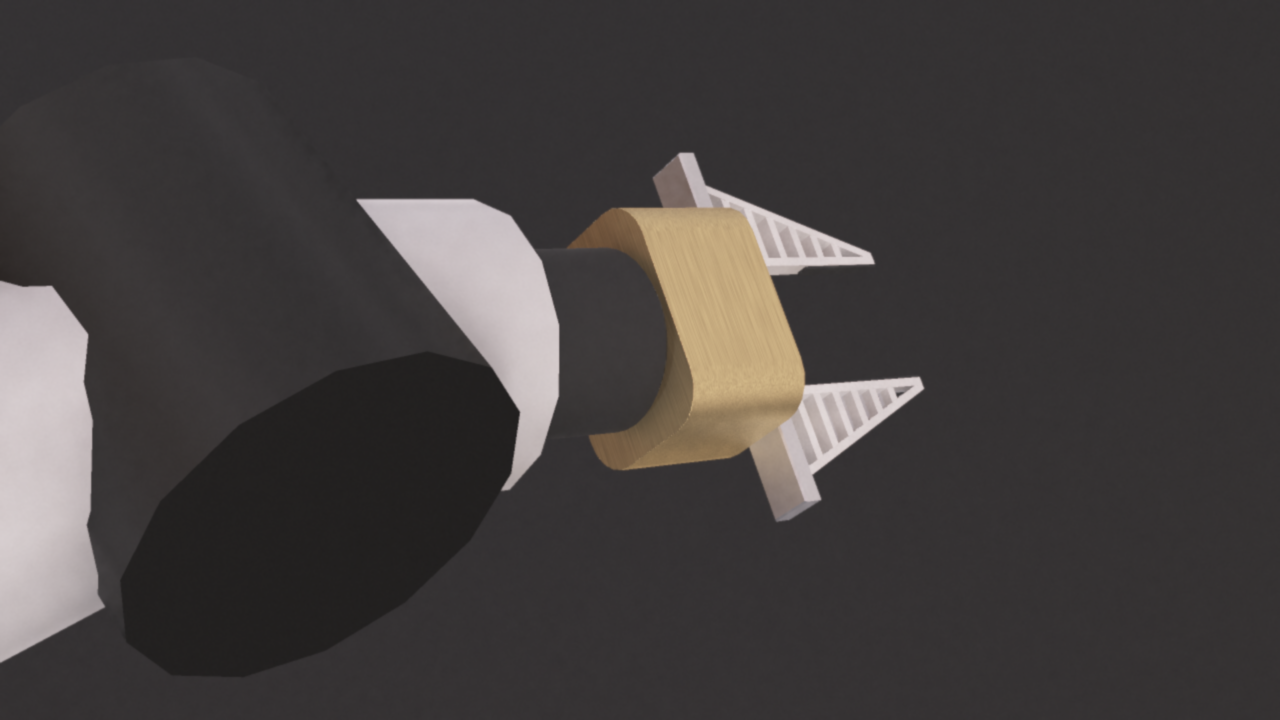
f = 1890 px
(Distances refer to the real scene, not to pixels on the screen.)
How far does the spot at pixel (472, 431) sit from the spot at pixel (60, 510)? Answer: 8.9 cm
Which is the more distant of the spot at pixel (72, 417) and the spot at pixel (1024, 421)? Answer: the spot at pixel (1024, 421)
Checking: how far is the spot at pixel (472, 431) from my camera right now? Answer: 41.7 cm
